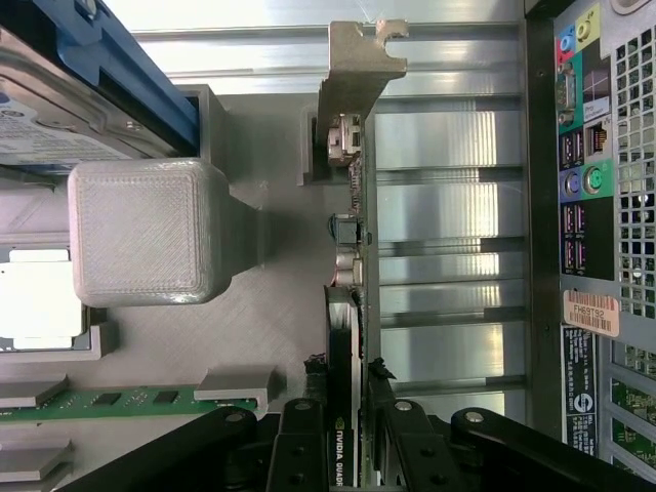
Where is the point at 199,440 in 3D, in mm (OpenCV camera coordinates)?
(-27, 41, 86)

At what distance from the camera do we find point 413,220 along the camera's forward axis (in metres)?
0.223

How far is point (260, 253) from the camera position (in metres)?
0.215

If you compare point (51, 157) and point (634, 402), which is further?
point (634, 402)

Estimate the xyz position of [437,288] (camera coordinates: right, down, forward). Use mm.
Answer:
(61, 21, 224)

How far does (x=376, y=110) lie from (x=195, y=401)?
178 millimetres

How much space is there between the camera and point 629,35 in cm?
15.9

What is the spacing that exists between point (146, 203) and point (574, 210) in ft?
0.644

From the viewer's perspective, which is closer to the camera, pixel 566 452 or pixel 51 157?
pixel 566 452

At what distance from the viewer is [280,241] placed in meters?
0.215

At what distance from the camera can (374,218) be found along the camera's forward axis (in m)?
0.219

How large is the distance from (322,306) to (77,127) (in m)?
0.137

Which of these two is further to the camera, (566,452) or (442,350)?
(442,350)

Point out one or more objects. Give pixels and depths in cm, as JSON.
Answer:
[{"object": "gpu", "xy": [349, 247], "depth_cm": 14.8}]

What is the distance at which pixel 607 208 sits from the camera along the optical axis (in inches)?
6.86

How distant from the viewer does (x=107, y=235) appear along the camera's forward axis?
7.4cm

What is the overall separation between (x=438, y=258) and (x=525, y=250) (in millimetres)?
47

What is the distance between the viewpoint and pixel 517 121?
22.1 cm
